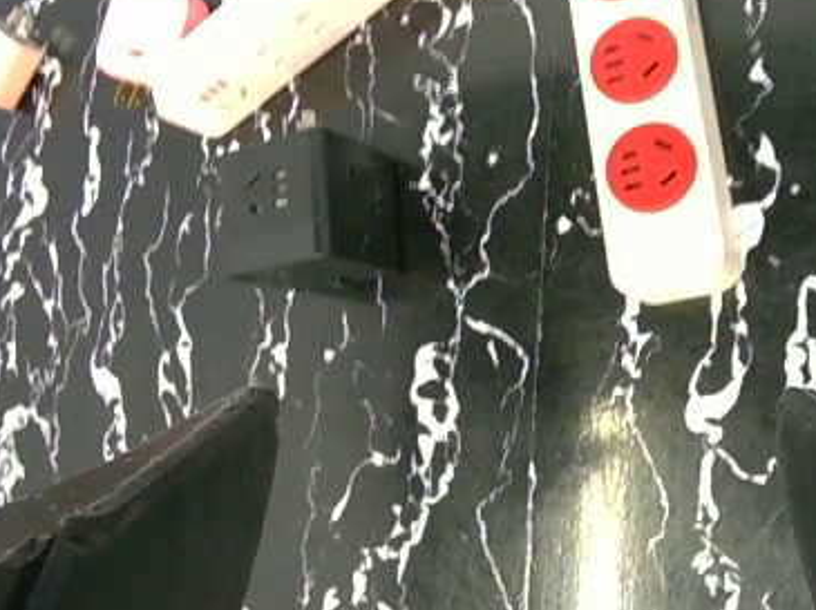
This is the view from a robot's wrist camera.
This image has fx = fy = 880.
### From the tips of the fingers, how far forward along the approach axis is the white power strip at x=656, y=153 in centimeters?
Ignoring sideways offset, the white power strip at x=656, y=153 is ahead of the fingertips along the gripper's pointing direction by 18.0 centimeters.

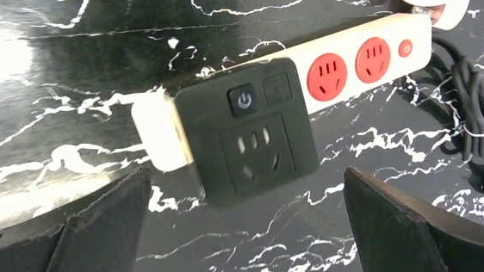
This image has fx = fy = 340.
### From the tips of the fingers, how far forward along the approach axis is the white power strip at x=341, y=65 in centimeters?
Ignoring sideways offset, the white power strip at x=341, y=65 is ahead of the fingertips along the gripper's pointing direction by 11.9 centimeters.

